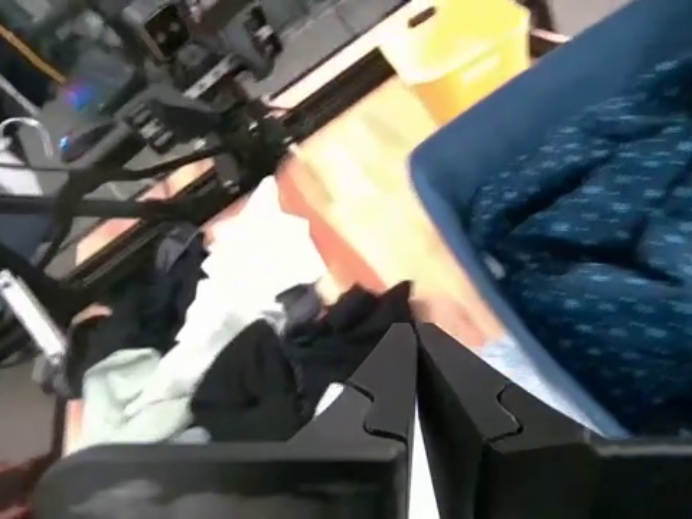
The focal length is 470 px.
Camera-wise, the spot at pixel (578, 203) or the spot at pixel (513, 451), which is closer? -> The spot at pixel (513, 451)
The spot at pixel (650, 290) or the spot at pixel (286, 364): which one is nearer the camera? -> The spot at pixel (650, 290)
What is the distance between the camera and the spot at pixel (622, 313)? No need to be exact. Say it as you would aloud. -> Two hundred eight millimetres
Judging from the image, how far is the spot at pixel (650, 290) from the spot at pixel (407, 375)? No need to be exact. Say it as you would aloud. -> One hundred seventy-six millimetres
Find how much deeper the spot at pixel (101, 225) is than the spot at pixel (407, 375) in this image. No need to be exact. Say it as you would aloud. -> Seven hundred sixty-eight millimetres
